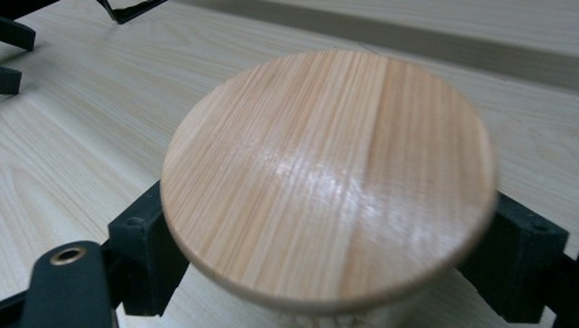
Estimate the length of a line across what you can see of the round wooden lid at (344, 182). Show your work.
True size ≈ 6.2 cm
Opposite edges: (161, 182), (495, 182)
Size in pixels = 495 - 161 = 334 px
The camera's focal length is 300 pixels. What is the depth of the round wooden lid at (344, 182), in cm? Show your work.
Depth = focal length * true size / size in pixels = 300 * 6.2 / 334 = 5.6 cm
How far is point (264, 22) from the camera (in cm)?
29.2
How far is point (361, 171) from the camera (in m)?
0.055
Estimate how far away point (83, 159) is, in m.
0.198
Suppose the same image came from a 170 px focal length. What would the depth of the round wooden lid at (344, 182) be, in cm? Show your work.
Depth = focal length * true size / size in pixels = 170 * 6.2 / 334 = 3.2 cm
